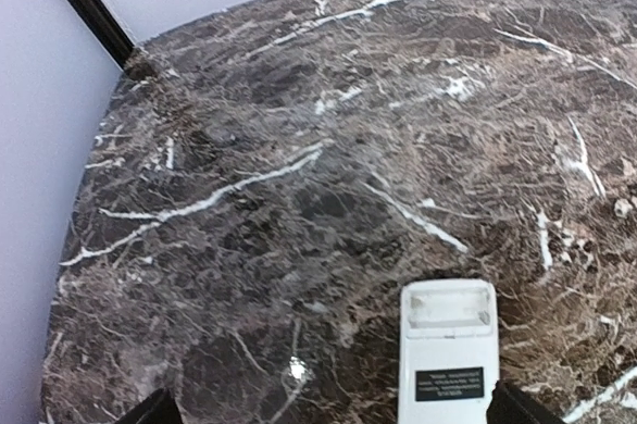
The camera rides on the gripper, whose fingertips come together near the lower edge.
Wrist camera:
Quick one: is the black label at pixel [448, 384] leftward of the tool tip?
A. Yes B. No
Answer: B
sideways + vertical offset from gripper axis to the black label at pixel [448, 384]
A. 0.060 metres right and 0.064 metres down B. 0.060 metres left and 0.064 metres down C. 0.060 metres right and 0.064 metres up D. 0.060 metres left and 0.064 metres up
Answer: A
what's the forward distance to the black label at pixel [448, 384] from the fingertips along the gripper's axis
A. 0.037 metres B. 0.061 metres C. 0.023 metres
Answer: B
